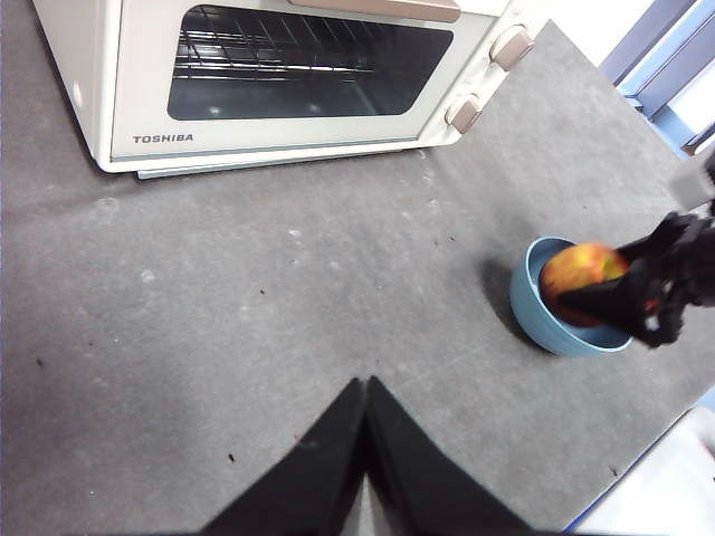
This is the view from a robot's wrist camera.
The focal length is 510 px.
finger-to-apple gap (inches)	14.7
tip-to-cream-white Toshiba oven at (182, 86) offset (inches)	left by 4.7; up by 2.6; forward by 9.6
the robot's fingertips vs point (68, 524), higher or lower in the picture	higher
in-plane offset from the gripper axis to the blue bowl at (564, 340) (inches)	right by 6.5; down by 5.3
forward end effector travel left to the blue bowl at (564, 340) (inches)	10.8
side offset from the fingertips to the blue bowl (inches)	right by 6.5
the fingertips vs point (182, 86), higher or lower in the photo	lower
